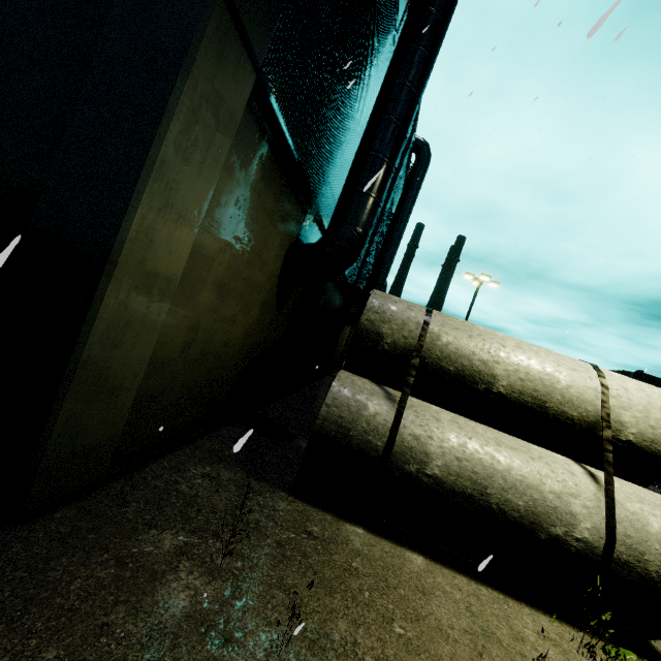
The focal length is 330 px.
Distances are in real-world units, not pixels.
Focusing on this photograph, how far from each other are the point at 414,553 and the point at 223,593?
292cm

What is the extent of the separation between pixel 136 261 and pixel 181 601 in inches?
118

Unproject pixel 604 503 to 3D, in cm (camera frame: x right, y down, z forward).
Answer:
(390, 246, 470)

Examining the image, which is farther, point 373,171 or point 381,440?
point 373,171

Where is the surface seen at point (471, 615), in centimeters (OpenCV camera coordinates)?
(167, 337, 391)

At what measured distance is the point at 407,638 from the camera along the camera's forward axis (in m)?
3.23

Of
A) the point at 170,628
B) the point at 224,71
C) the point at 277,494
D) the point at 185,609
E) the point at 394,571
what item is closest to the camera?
the point at 170,628

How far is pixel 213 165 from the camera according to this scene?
368 centimetres

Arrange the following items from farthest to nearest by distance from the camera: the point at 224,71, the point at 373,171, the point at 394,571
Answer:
the point at 373,171 > the point at 394,571 > the point at 224,71

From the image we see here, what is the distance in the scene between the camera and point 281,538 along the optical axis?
13.1ft

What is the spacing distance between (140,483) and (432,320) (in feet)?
17.0

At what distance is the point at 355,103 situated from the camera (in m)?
8.15

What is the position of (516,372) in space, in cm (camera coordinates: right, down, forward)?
(322, 72, 570)

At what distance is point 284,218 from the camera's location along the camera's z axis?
6547 mm

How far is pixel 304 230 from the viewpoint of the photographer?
7.88 meters

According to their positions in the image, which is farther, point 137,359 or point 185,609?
point 137,359

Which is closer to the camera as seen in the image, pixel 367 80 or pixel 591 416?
pixel 591 416

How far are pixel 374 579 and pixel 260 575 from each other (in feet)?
4.65

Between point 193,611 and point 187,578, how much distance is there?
0.33 metres

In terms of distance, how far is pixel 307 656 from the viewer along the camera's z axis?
8.84 ft

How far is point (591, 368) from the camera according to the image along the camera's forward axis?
19.6 feet

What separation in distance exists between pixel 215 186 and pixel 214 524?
407cm

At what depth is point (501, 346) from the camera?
5.97 metres
